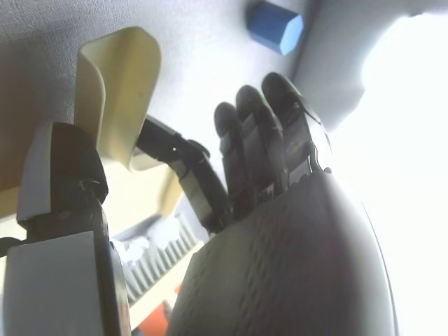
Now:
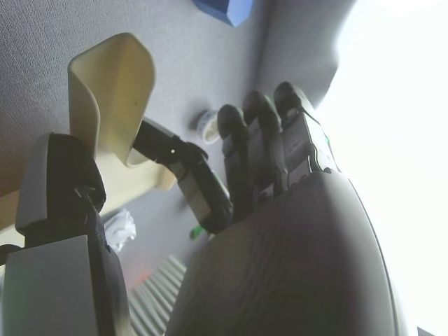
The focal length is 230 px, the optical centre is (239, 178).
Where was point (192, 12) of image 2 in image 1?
[246, 41]
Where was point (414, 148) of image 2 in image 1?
[431, 165]
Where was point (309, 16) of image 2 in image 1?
[339, 45]
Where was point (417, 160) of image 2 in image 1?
[433, 177]
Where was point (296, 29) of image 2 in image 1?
[326, 55]
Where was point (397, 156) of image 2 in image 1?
[414, 173]
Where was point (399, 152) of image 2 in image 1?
[416, 169]
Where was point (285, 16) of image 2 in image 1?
[317, 44]
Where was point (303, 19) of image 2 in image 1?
[333, 48]
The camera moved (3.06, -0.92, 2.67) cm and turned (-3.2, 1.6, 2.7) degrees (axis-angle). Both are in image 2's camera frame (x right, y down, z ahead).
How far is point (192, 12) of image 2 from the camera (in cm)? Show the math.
Same point in image 1: (246, 41)
Lens distortion: small
With the camera's turn undone = (246, 41) rotated by (3.2, -1.6, -2.7) degrees = (233, 23)
Parallax in x = 233 - 192 = 41 px
Pixels from centre = 233 - 239 = -6 px
Depth = (focal length * move right - pixels from centre * move ahead) / parallax = (230 * 3.06 - (-6) * 2.67) / 41 = (703.8 - (-16.02)) / 41 = 719.82 / 41 = 17.6 cm
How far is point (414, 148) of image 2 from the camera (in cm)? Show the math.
Same point in image 1: (431, 165)
Lens distortion: small
With the camera's turn undone = (431, 165) rotated by (3.2, -1.6, -2.7) degrees = (420, 144)
Parallax in x = 420 - 414 = 6 px, too small to triangulate
Depth: about 32.9 cm
